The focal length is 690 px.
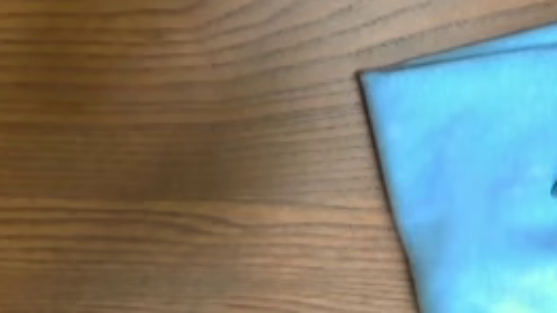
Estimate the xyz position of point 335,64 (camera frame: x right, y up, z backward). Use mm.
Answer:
(28, 47, -348)

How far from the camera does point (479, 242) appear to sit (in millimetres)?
358

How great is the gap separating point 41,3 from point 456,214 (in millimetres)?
235

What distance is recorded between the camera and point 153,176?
13.93 inches

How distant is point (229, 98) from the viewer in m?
0.348

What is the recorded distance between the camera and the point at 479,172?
35.4 cm

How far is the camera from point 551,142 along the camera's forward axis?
0.354m

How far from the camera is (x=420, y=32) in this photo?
0.347m

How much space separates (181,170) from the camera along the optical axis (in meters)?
0.354

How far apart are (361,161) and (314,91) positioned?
0.043 m

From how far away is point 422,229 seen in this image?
359 mm

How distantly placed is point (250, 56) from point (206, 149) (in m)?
0.053

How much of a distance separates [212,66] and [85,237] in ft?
0.368

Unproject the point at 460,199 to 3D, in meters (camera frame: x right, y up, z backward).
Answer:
(0.090, -0.021, -0.356)

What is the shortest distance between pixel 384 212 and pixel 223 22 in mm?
128

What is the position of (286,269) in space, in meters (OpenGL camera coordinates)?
(0.004, -0.058, -0.366)

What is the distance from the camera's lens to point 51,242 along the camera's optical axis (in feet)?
1.173

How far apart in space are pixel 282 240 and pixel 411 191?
0.230 ft
